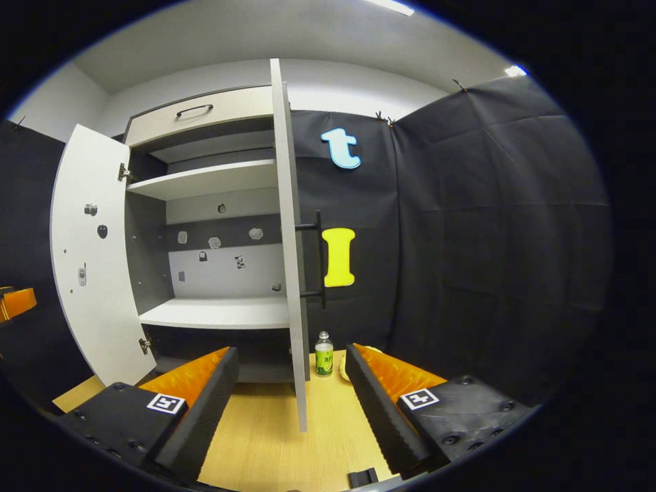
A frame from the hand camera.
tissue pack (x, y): tissue pack not found
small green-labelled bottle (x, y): [324, 354]
